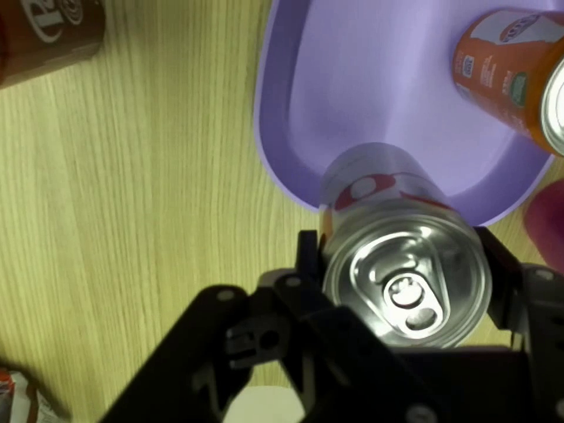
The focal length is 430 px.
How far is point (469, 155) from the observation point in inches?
11.08

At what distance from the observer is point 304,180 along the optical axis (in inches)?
11.15

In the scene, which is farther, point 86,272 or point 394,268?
point 86,272

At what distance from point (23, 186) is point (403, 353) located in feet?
0.990

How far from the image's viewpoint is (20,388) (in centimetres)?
37.1

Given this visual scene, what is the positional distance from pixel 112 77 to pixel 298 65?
0.115m

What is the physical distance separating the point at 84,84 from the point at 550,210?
31.2 centimetres

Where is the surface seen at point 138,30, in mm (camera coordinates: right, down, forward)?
(-84, -107, 259)

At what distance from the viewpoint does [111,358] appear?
38.1 cm

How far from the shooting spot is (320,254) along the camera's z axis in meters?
0.148

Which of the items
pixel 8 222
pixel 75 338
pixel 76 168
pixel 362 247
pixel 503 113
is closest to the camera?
pixel 362 247

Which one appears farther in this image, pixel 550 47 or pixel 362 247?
pixel 550 47

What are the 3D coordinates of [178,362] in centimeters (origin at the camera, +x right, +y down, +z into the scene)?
(-2.1, 3.2, 9.2)

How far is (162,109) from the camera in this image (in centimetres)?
28.0

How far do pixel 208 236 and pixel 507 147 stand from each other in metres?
0.219

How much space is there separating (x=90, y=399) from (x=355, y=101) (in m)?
0.353

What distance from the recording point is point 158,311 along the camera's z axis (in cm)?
35.6

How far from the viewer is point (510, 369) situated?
85 mm

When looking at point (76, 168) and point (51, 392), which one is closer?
point (76, 168)

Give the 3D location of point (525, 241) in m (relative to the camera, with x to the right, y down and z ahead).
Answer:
(0.185, 0.023, 0.312)

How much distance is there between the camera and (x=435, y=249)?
0.448 feet

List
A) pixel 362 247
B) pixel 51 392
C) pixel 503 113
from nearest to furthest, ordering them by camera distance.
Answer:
1. pixel 362 247
2. pixel 503 113
3. pixel 51 392

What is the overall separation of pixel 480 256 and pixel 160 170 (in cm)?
22.5
